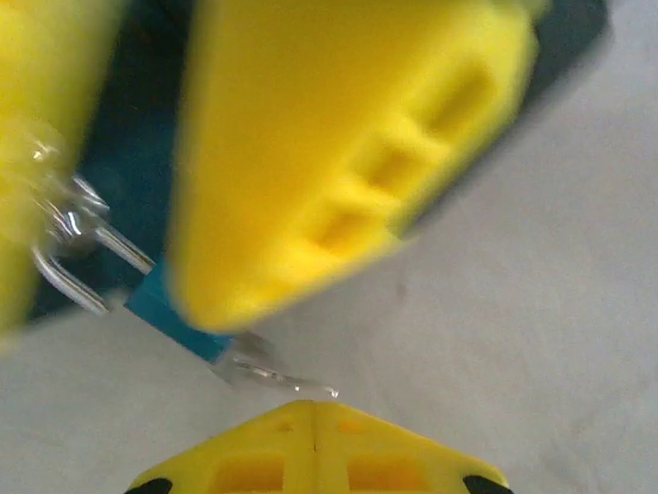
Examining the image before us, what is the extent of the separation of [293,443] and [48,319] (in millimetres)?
106

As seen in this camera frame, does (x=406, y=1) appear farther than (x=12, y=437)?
No

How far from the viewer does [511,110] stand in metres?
0.058

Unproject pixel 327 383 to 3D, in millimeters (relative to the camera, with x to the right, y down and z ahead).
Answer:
(0, 38, 131)

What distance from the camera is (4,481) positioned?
114mm

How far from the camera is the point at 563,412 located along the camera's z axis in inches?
5.01

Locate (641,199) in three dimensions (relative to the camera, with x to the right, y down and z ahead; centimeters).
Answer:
(11.4, -1.7, 17.3)

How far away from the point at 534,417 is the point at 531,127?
0.393ft

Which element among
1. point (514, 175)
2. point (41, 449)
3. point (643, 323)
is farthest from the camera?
point (514, 175)

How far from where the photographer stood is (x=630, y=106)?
204mm

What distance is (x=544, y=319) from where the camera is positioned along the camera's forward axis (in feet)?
0.472

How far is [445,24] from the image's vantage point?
44mm

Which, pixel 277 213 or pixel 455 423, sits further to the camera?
pixel 455 423

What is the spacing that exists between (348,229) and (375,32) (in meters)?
0.026

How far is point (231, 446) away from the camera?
71 millimetres

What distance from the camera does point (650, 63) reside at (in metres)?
0.222

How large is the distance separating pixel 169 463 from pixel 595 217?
160 millimetres
